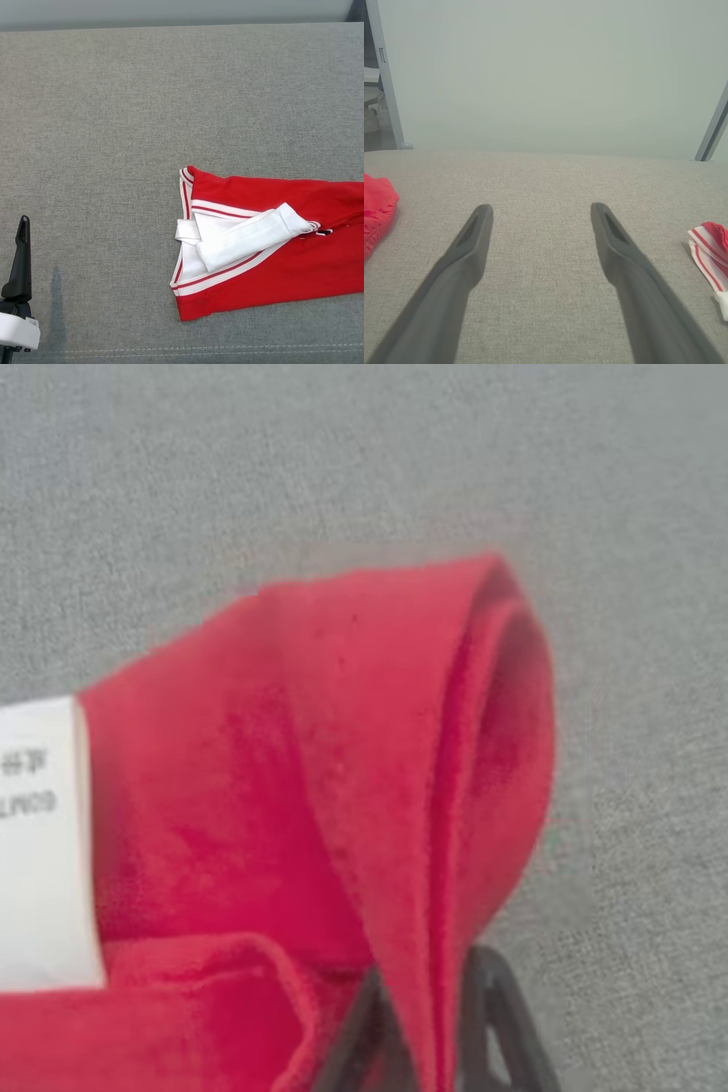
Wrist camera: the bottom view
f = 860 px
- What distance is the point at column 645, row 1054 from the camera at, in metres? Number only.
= 0.134
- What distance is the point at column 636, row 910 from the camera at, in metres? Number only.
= 0.151
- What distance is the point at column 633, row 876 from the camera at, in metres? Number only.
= 0.155
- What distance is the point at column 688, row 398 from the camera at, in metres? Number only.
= 0.246
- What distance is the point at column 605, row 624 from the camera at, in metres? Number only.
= 0.196
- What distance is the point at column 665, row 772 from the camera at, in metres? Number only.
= 0.168
